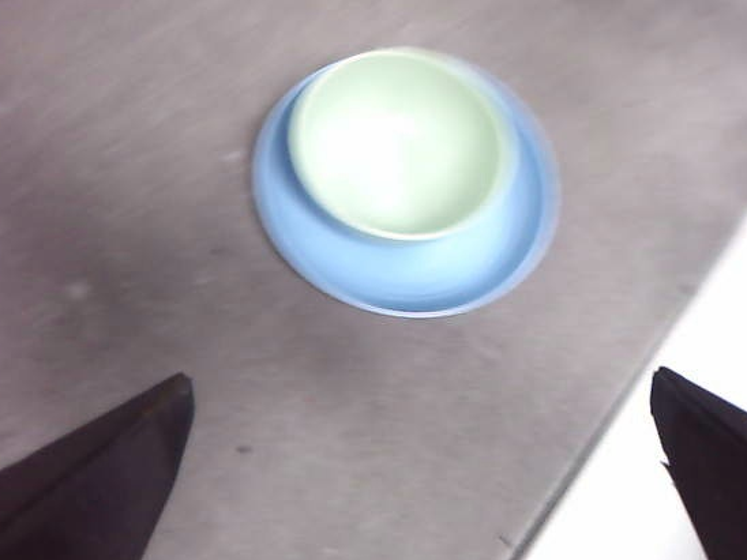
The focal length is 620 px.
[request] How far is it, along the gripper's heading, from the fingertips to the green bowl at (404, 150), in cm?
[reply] 34.0 centimetres.
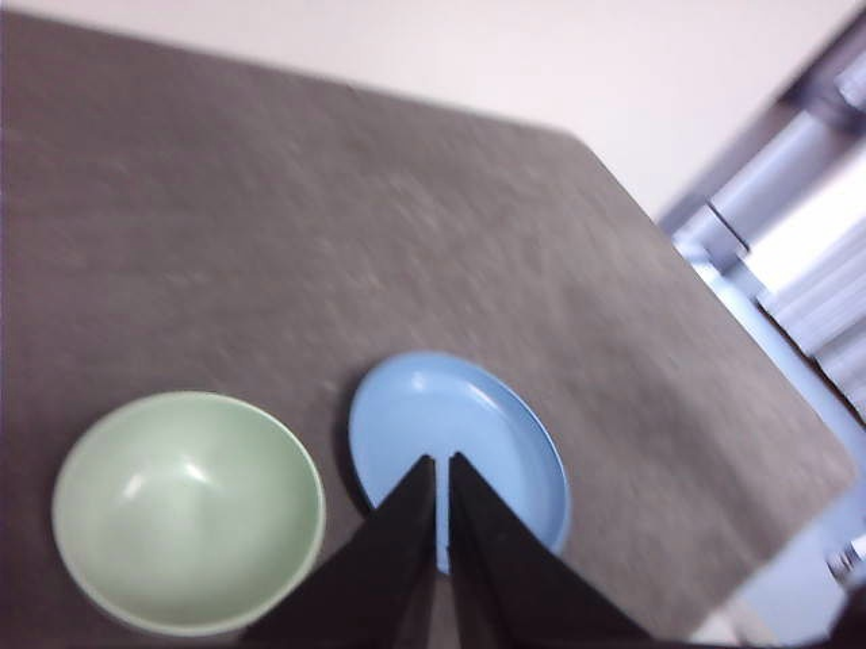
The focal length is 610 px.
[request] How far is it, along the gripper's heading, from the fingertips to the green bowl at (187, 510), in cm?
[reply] 21.2 centimetres.
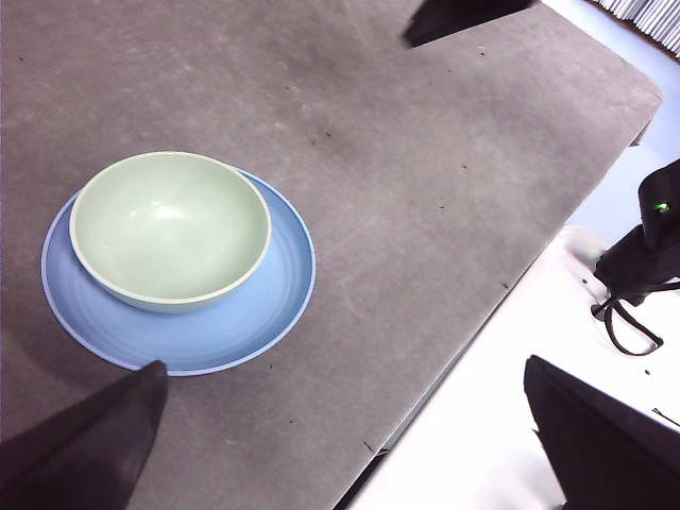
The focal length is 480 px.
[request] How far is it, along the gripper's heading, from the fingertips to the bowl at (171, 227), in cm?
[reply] 27.7 centimetres.
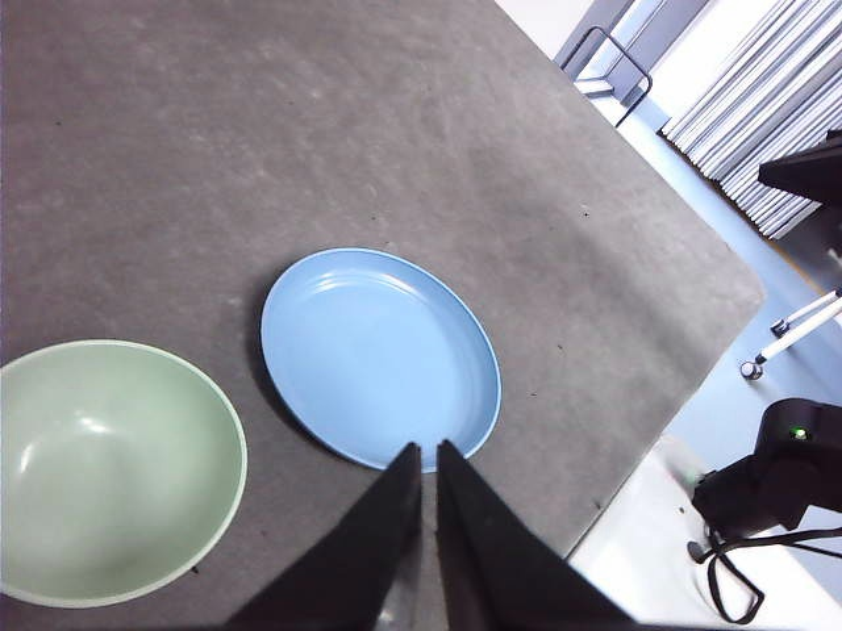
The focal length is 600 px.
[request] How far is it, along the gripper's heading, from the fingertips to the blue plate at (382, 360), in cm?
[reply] 33.2 centimetres.
